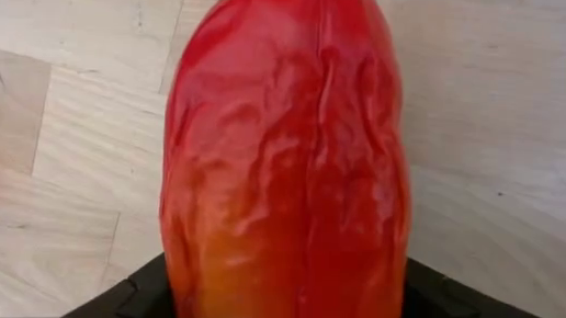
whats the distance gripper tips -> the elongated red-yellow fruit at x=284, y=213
About 50 millimetres
